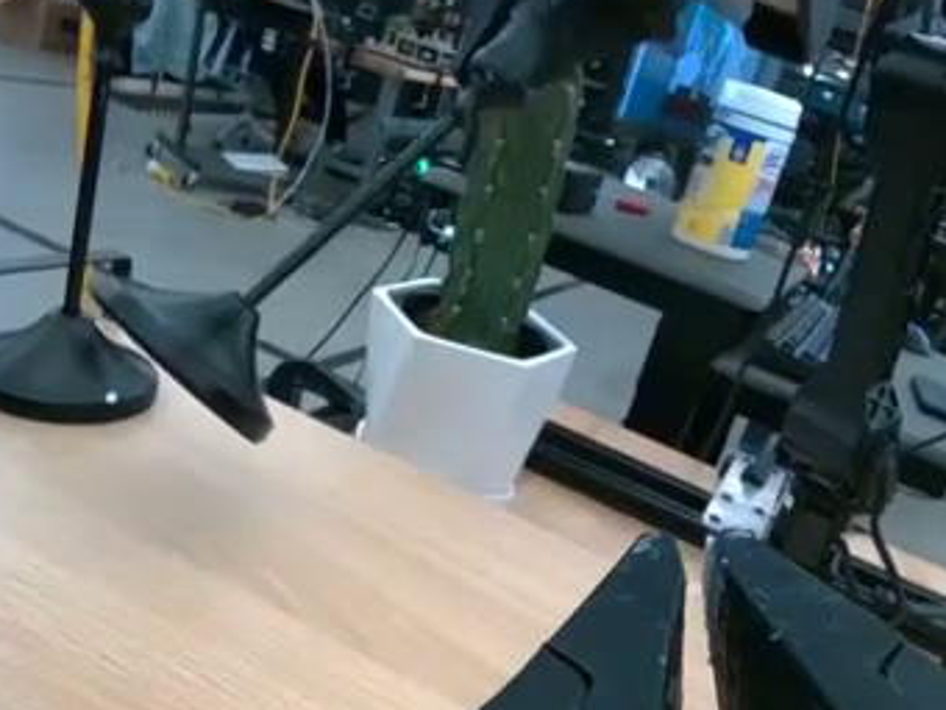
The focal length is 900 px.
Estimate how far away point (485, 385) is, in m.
0.58
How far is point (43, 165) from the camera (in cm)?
389.7
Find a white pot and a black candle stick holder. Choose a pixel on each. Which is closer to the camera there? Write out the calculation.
White pot: pixel (463, 405), depth ≈ 58.9 cm
Black candle stick holder: pixel (48, 371), depth ≈ 32.8 cm
Comparison: 32.8 < 58.9
Closer: black candle stick holder
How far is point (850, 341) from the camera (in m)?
0.67
